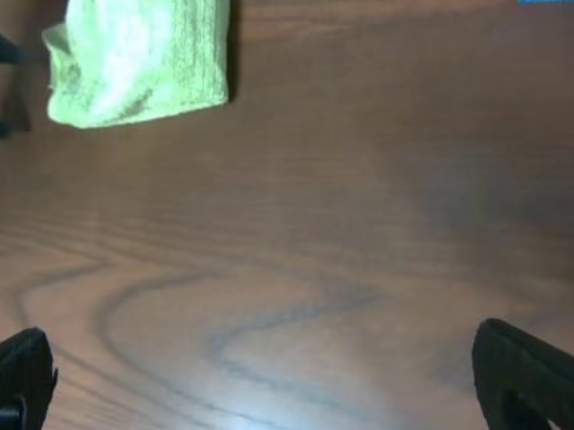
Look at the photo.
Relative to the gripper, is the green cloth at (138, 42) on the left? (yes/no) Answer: yes
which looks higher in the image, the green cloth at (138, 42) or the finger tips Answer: The green cloth at (138, 42) is higher in the image.
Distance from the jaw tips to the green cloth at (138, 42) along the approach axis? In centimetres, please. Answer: Close to 28.3 centimetres.
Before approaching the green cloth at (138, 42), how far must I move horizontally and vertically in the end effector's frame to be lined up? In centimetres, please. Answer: Go 9.0 centimetres left and 4.3 centimetres up.
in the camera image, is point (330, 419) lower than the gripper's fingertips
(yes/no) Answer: Yes.
